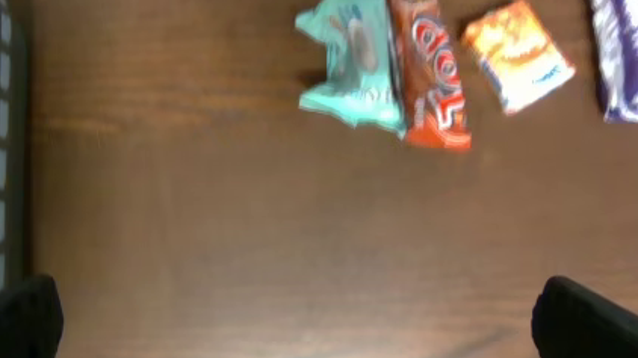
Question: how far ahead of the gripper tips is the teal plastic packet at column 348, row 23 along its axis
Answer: 0.292m

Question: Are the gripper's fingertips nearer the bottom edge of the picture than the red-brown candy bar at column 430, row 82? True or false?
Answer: true

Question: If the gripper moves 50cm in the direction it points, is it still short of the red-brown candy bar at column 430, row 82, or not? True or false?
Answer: false

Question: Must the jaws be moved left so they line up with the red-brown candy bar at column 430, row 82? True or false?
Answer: false

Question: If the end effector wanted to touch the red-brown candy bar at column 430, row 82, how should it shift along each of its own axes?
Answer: right: 0.099m, down: 0.053m, forward: 0.265m

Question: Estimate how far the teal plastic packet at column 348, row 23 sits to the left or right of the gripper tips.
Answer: right: 0.040m

